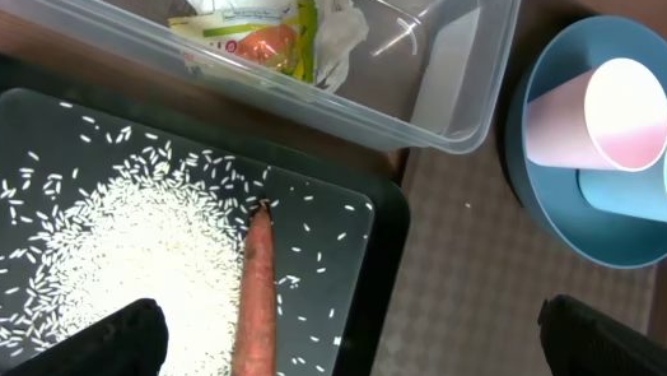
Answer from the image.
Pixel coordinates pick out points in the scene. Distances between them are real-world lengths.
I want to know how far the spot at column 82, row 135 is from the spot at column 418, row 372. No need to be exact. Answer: Roughly 283 mm
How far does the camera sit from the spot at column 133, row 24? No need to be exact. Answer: Roughly 183 mm
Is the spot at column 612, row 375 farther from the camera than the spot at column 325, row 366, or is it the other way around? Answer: The spot at column 325, row 366
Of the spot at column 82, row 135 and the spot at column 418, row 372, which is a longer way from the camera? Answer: The spot at column 418, row 372
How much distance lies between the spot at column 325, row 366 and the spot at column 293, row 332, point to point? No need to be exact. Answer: Roughly 34 mm
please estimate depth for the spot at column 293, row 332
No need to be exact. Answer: Roughly 287 mm
